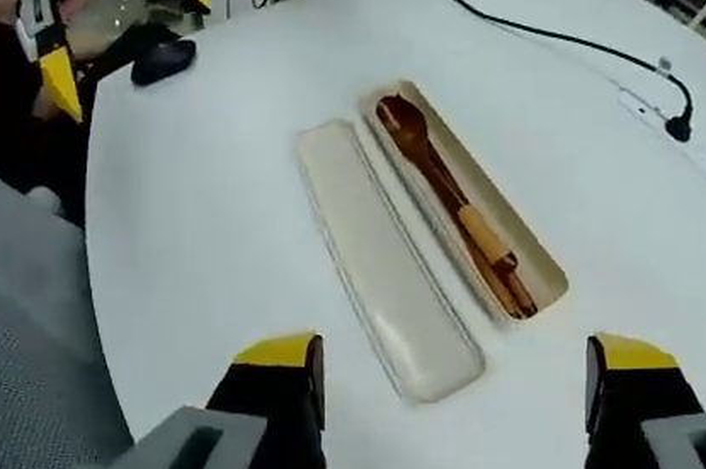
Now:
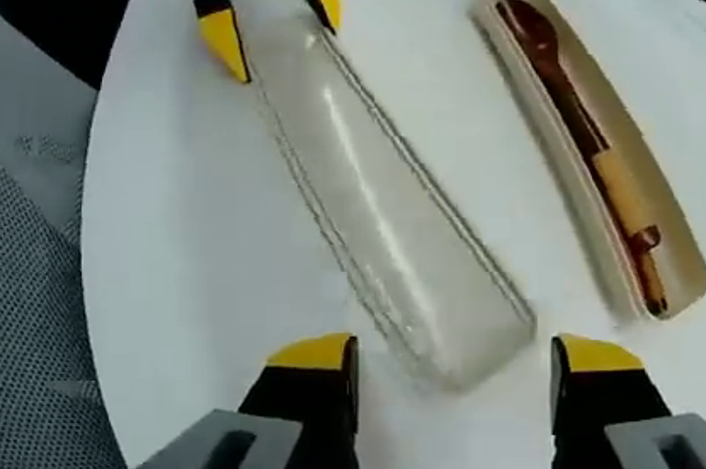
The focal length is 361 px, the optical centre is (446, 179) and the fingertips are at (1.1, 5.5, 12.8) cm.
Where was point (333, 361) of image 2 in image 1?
[296, 358]
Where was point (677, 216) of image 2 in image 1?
[532, 239]
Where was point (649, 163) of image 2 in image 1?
[504, 205]
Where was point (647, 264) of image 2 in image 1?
[514, 281]
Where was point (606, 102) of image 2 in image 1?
[468, 165]
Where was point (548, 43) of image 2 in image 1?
[417, 130]
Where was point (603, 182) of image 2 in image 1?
[466, 230]
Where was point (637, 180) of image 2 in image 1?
[497, 220]
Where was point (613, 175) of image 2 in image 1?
[473, 222]
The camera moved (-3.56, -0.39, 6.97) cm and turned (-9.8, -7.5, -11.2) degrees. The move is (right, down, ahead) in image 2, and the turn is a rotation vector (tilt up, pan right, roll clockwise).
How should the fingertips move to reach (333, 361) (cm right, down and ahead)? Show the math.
Match in image 1: (296, 358)
Lens distortion: too large to triangulate
Depth by eye ≈ 8.9 cm
Right of the camera ≈ -3.2 cm
Down from the camera ≈ 5.1 cm
From the fingertips = (right, down, depth) - fingertips = (-3.2, 5.1, 8.9) - (1.1, 5.5, 12.8) = (-4.3, -0.4, -3.9) cm
Between the fingers? maybe
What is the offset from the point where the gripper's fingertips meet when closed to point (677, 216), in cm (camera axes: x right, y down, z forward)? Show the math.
Match in image 1: (532, 239)
Lens distortion: too large to triangulate
Depth by eye ≈ 15.3 cm
Right of the camera ≈ 11.6 cm
Down from the camera ≈ 1.8 cm
From the fingertips = (right, down, depth) - fingertips = (11.6, 1.8, 15.3) - (1.1, 5.5, 12.8) = (10.5, -3.7, 2.5) cm
Between the fingers? no
